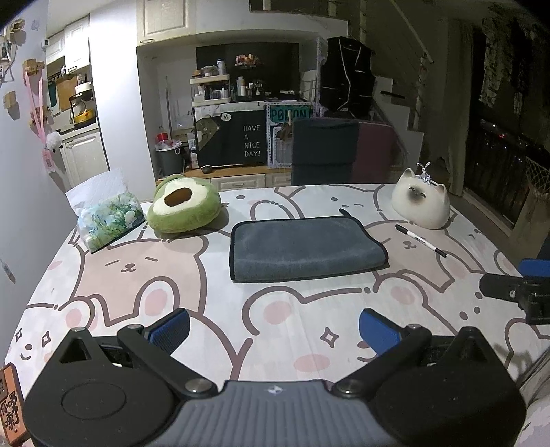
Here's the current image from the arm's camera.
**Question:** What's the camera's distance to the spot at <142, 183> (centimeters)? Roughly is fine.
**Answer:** Somewhere near 207 cm.

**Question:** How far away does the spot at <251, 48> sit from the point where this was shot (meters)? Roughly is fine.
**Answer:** Maybe 1.80 m.

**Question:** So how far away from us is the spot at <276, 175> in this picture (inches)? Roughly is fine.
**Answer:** It's roughly 88 in from the lens.

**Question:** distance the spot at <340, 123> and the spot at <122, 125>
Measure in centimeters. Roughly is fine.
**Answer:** Just about 174 cm.

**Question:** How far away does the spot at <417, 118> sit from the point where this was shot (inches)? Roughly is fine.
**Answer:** It's 80 in away.

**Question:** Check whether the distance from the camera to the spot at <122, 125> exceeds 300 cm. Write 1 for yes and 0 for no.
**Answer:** 0

